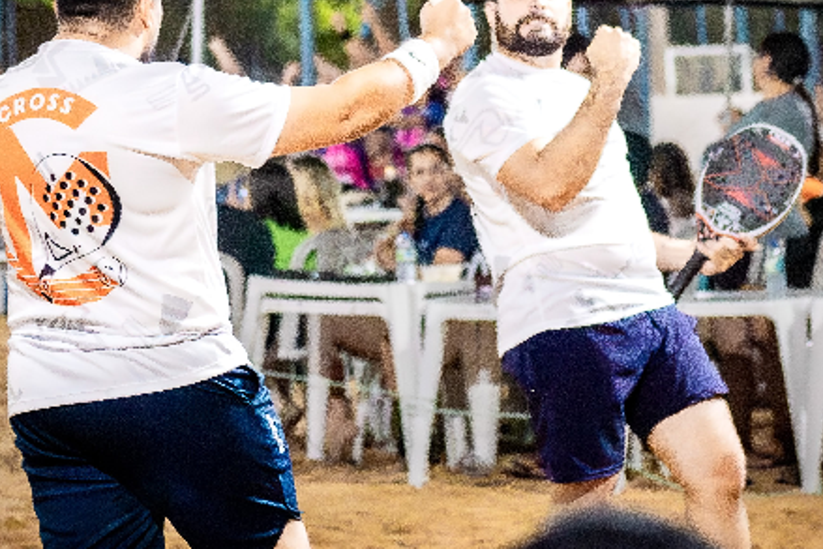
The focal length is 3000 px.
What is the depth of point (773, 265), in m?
12.59
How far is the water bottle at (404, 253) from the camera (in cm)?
1322.9
